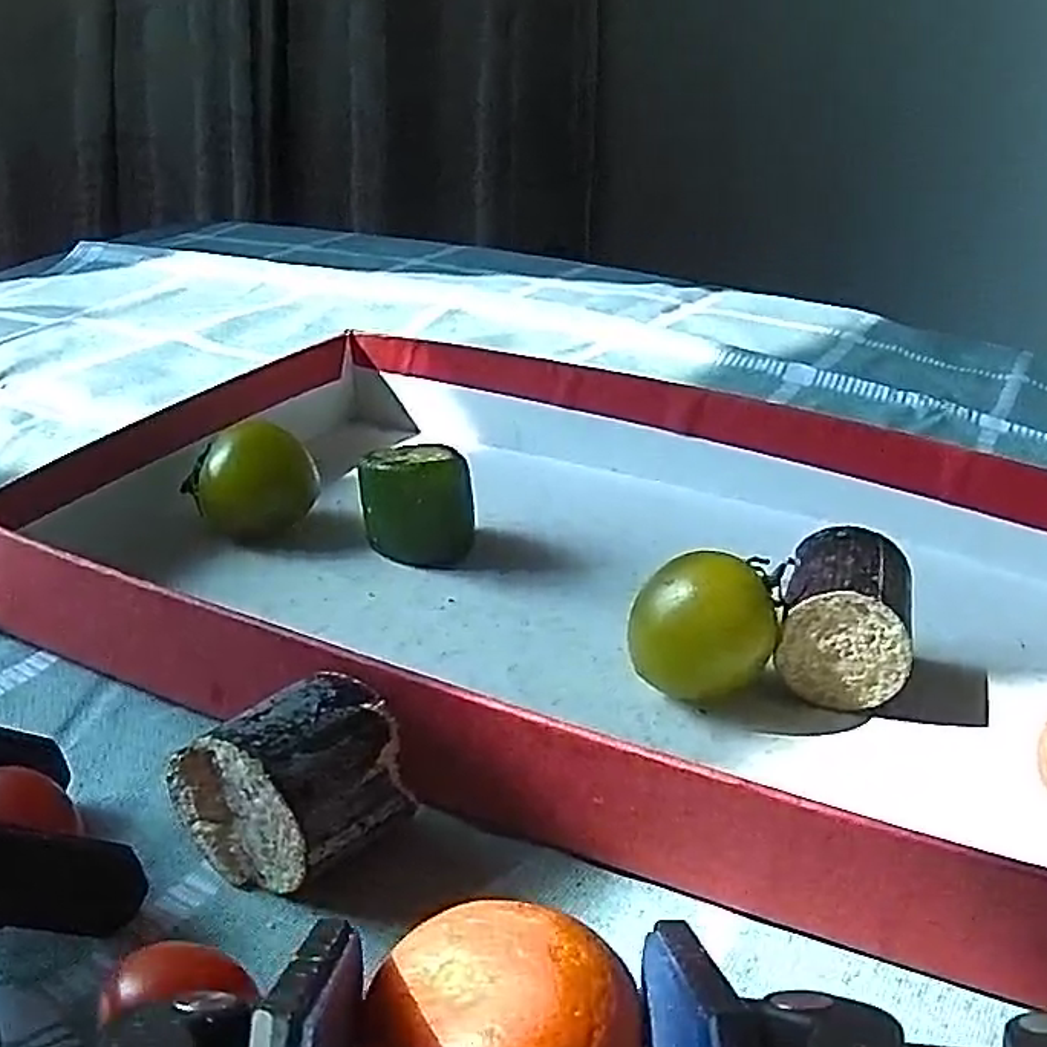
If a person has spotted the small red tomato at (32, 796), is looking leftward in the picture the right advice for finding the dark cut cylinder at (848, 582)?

no

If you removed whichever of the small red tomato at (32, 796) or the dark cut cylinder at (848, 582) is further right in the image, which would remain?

the small red tomato

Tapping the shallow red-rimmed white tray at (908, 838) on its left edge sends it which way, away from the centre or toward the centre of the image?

away from the centre

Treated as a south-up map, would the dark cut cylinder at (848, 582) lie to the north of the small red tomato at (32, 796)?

no

